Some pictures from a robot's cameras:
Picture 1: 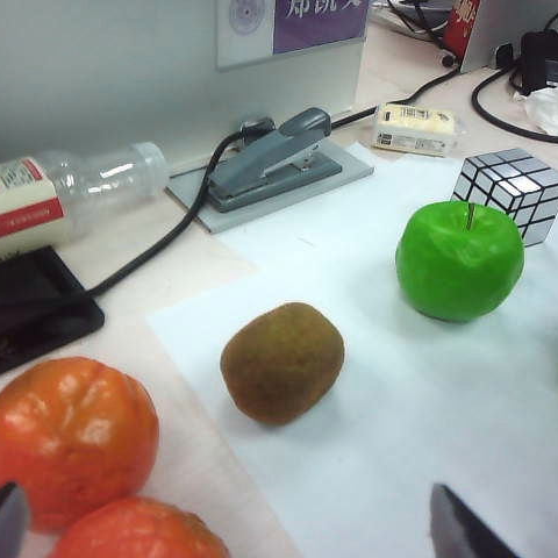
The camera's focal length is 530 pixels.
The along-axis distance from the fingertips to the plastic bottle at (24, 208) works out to twenty-six centimetres.
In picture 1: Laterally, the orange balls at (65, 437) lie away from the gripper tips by eight centimetres to the left.
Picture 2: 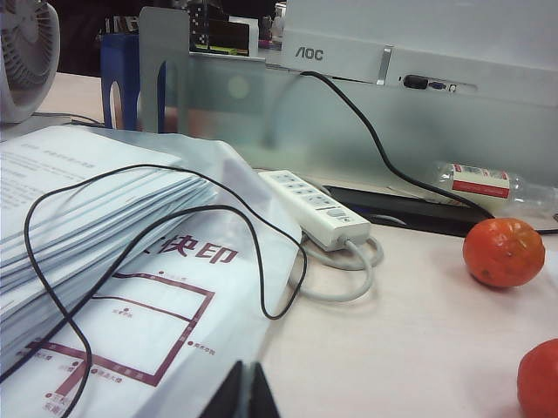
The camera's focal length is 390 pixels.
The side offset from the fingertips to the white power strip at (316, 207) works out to four centimetres to the right.
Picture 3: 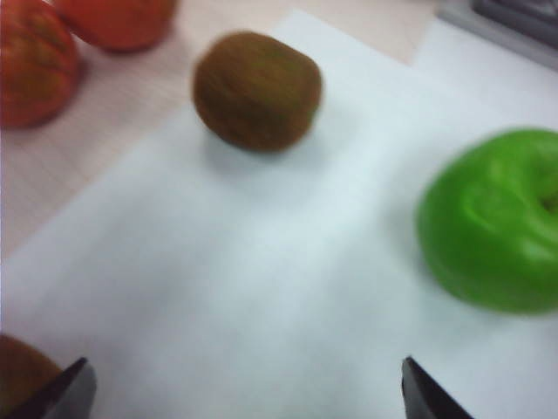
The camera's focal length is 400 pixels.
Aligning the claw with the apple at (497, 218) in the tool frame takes eight centimetres to the right and zero centimetres up.
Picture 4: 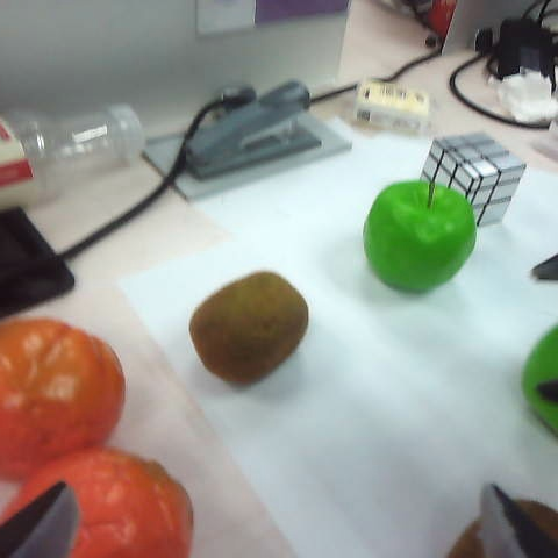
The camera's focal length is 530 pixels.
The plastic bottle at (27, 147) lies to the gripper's left.
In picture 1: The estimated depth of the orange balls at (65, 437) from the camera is twenty-one centimetres.
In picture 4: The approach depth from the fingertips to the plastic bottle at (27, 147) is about twenty-nine centimetres.
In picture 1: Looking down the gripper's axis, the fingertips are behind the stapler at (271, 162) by thirty-seven centimetres.
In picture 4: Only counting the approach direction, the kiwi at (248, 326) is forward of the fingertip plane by seventeen centimetres.
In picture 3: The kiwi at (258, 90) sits thirteen centimetres from the gripper's fingertips.
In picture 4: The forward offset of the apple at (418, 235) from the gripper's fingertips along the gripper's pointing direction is twenty-five centimetres.
